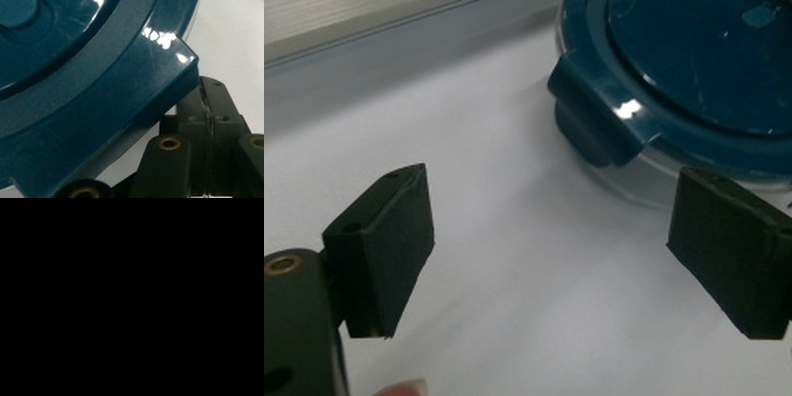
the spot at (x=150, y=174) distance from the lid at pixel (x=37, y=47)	42 millimetres
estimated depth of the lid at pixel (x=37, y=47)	72 millimetres
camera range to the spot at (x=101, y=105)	69 millimetres
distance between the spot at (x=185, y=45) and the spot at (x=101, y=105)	25 millimetres
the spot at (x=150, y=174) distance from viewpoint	62 millimetres
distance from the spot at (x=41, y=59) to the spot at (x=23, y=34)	8 millimetres
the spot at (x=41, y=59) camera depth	71 millimetres
